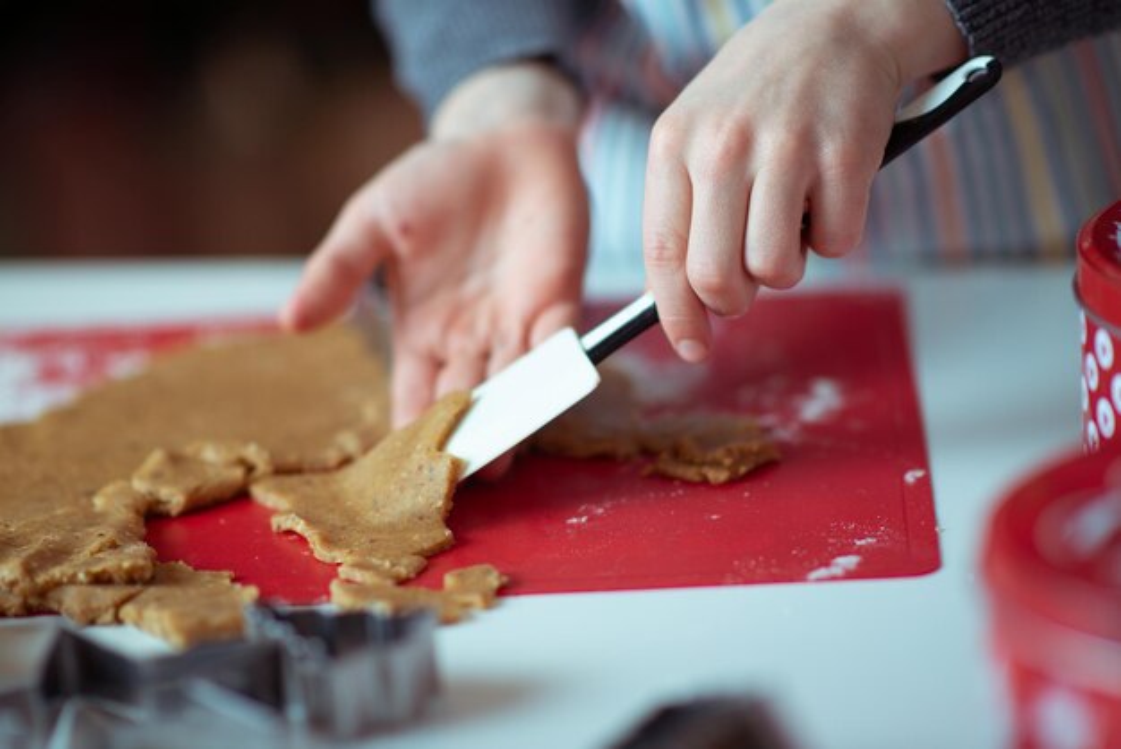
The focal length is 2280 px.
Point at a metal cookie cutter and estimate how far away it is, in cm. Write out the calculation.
Location: (351, 665)
Opposite edges: (249, 637), (437, 685)
Apparent size = sqrt((437 - 249)**2 + (685 - 637)**2) = 194 px
Actual size ~ 5.6 cm
Distance from the camera = focal length * actual size / apparent size = 2280 * 5.6 / 194 = 65.8 cm
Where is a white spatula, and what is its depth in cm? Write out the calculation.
Location: (579, 359)
Opposite edges: (450, 450), (998, 63)
Apparent size = sqrt((998 - 450)**2 + (450 - 63)**2) = 671 px
Actual size ~ 23.2 cm
Distance from the camera = focal length * actual size / apparent size = 2280 * 23.2 / 671 = 78.8 cm
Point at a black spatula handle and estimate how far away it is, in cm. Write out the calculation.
Location: (899, 140)
Opposite edges: (588, 352), (1000, 65)
Apparent size = sqrt((1000 - 588)**2 + (352 - 65)**2) = 502 px
Actual size ~ 16.6 cm
Distance from the camera = focal length * actual size / apparent size = 2280 * 16.6 / 502 = 75.4 cm
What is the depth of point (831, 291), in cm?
98.7
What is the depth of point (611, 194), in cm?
104.6
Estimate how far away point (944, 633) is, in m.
0.689
